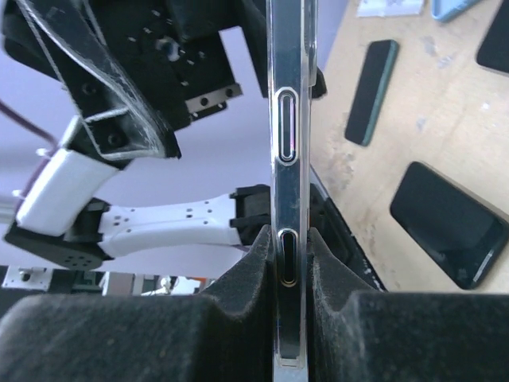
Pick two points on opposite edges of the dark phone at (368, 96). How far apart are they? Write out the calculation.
Actual size ≈ 14.5 cm
Edges: (355, 143), (385, 40)
Apparent size = √((385 - 355)² + (143 - 40)²) = 107 px
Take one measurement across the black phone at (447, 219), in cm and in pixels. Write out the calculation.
Actual size ≈ 7.0 cm
Edges: (426, 251), (465, 193)
Apparent size = √((465 - 426)² + (251 - 193)²) = 70 px
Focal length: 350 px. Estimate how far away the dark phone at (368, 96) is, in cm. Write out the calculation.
Distance = focal length × actual size / apparent size = 350 × 14.5 / 107 = 47.4 cm
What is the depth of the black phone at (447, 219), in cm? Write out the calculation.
Distance = focal length × actual size / apparent size = 350 × 7.0 / 70 = 35.0 cm
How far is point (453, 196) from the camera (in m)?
0.330
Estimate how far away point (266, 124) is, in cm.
75.5
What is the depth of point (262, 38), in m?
0.205
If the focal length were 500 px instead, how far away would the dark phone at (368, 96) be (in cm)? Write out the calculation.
Distance = focal length × actual size / apparent size = 500 × 14.5 / 107 = 67.8 cm
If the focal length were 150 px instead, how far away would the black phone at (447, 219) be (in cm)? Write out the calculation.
Distance = focal length × actual size / apparent size = 150 × 7.0 / 70 = 15.0 cm
